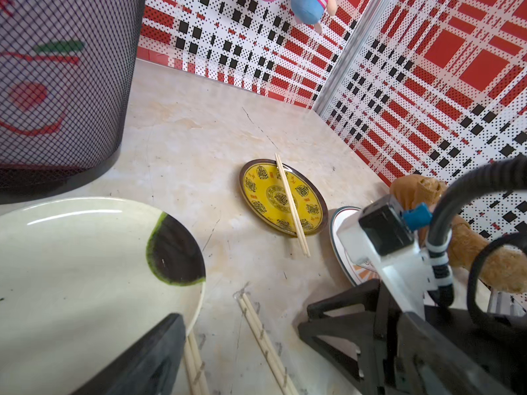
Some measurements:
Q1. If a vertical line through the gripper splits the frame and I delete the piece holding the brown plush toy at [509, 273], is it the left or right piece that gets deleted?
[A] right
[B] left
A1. A

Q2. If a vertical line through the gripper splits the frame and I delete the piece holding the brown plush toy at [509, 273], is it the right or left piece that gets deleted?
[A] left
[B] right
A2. B

